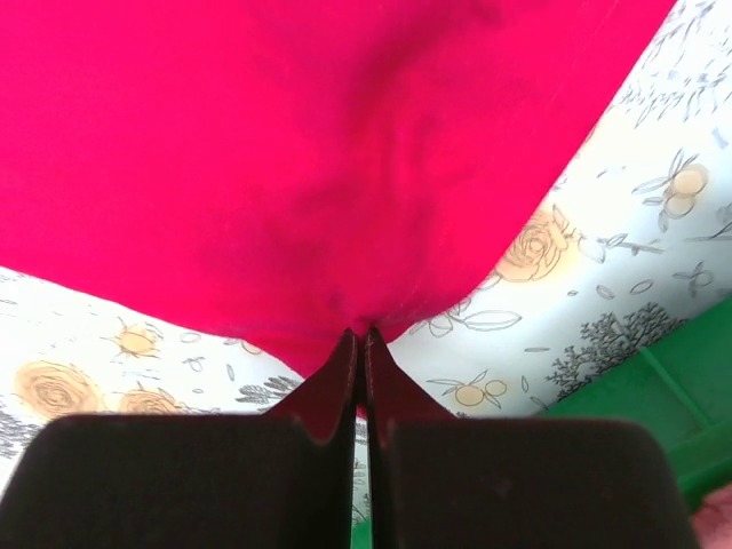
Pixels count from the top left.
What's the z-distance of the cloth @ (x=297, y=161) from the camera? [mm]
That's 139 millimetres.
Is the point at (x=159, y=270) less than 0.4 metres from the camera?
Yes
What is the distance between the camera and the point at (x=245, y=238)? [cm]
Roughly 15 centimetres from the viewpoint.
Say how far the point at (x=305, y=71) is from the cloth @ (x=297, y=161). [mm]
About 26 millimetres, straight-line.
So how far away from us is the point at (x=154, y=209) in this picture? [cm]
It's roughly 15 centimetres from the lens.
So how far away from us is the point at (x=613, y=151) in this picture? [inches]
That's 5 inches.
